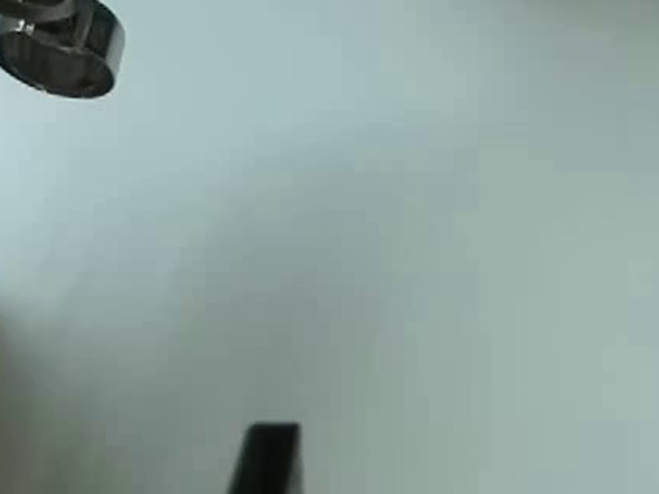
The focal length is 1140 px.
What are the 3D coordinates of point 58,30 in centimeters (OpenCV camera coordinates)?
(-15.4, -12.3, 67.3)

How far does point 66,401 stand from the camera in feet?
2.669

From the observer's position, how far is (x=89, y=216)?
2.894 feet

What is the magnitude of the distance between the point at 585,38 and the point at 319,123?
230mm

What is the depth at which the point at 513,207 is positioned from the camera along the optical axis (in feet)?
2.851

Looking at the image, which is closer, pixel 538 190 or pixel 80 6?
pixel 80 6

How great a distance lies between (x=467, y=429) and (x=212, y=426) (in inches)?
7.06

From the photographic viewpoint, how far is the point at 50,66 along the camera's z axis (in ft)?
2.274

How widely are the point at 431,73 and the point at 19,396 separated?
40.5 cm

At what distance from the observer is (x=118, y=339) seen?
0.833 m

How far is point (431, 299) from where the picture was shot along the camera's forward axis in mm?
838

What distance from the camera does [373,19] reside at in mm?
953

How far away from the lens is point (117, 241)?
2.858 ft

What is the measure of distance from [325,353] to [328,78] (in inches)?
9.37

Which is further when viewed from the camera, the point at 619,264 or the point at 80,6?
the point at 619,264

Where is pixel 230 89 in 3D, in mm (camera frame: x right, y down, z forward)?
(-78, -125, 928)

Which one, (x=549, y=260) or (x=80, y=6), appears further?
(x=549, y=260)

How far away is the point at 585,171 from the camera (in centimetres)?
88.1

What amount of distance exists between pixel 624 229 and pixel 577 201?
42 millimetres

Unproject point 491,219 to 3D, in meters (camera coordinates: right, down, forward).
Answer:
(0.124, -0.020, 0.866)

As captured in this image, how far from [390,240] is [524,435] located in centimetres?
18.0
